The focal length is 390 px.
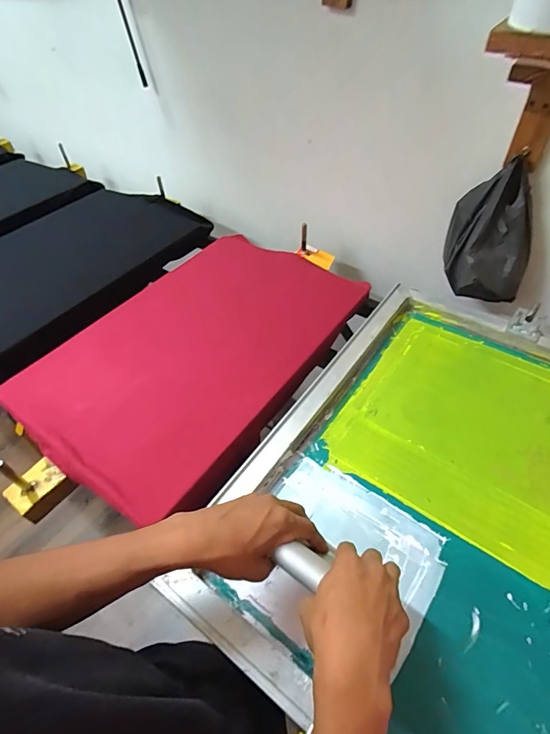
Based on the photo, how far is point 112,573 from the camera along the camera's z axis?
0.320 m

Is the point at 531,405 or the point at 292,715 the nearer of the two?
the point at 292,715

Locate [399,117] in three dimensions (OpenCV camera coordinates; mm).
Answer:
(388, -776, 1210)

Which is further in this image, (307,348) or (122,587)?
(307,348)

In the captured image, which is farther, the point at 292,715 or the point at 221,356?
the point at 221,356

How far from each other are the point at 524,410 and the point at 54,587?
2.111 ft

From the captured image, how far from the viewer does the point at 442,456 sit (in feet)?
1.793

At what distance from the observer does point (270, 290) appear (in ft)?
2.702

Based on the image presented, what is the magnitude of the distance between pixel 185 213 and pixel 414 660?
109.4 centimetres

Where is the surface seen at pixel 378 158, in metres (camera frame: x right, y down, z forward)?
(0.364, -0.731, 1.366)

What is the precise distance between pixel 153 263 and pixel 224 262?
0.575 ft

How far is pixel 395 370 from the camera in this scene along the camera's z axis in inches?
25.88

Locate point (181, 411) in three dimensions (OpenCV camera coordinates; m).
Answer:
(-0.159, 0.076, 0.650)

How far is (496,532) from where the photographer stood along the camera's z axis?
1.573 ft

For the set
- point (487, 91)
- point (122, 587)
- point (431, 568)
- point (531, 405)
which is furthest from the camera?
point (487, 91)

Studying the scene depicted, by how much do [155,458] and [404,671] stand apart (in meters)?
0.412

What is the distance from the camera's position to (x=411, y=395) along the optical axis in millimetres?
621

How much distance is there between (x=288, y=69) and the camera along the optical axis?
0.994m

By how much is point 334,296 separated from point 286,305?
0.354ft

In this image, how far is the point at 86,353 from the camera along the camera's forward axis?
2.272 feet

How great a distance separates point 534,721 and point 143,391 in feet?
2.076

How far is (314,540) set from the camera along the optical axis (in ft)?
1.287

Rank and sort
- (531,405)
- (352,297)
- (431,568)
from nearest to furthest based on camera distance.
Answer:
(431,568) → (531,405) → (352,297)
